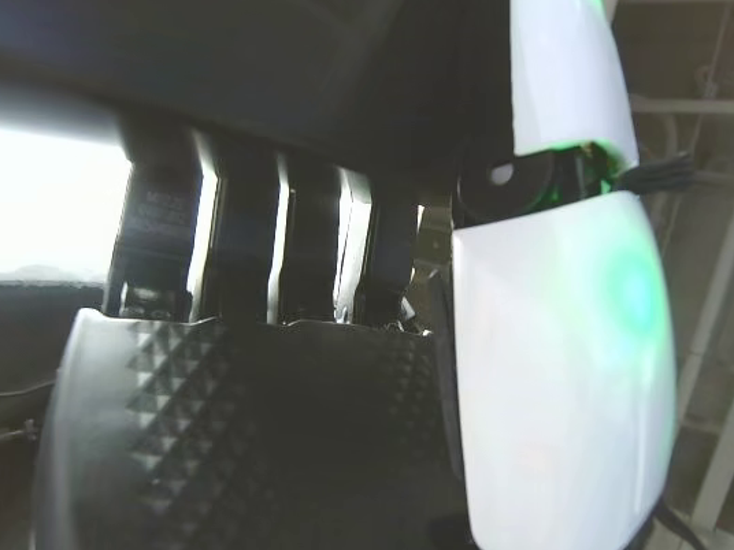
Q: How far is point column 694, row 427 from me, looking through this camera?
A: 83.3 inches.
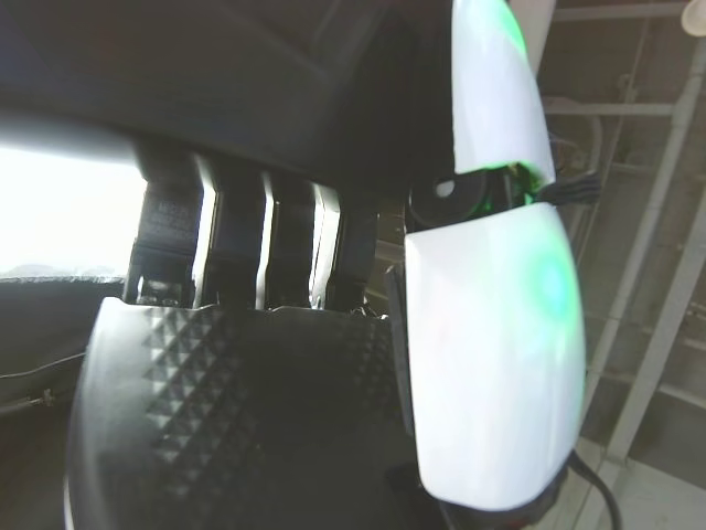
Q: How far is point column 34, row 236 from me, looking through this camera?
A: 12.5 inches.
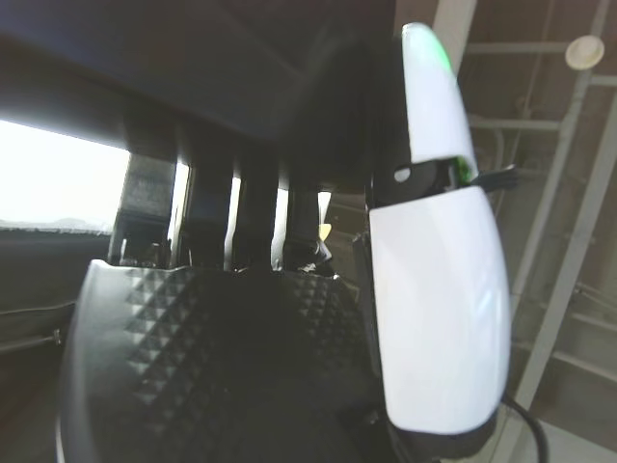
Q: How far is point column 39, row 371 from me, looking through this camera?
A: 18.3 inches.
